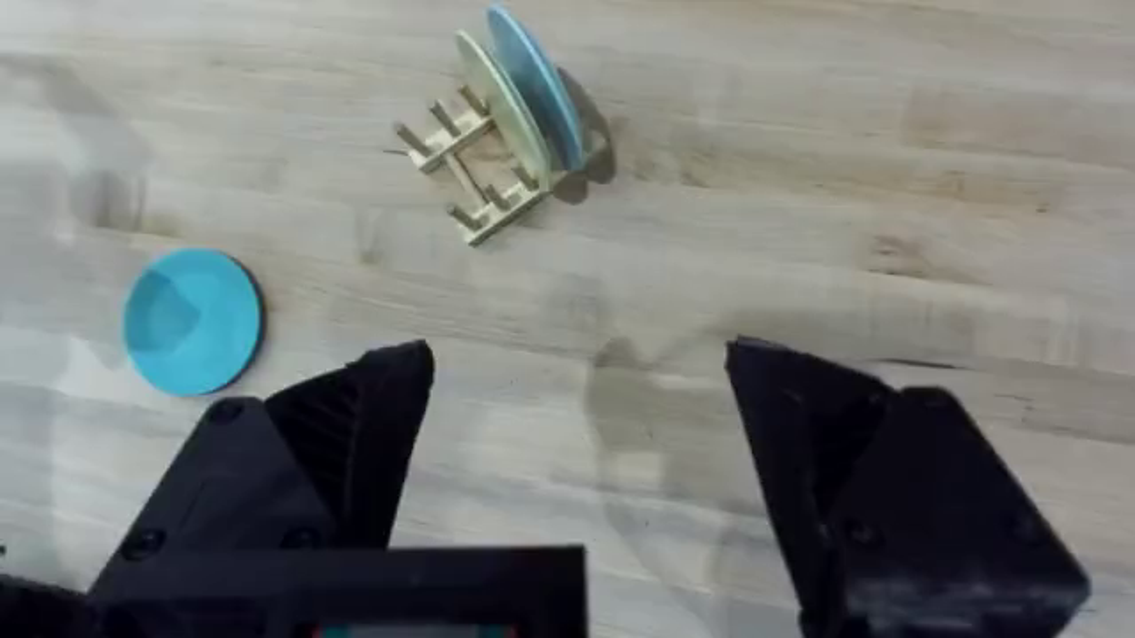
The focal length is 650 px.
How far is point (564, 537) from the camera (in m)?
0.465
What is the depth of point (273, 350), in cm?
50.3
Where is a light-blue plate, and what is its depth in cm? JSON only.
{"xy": [195, 318], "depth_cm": 51.0}
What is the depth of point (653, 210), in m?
0.471
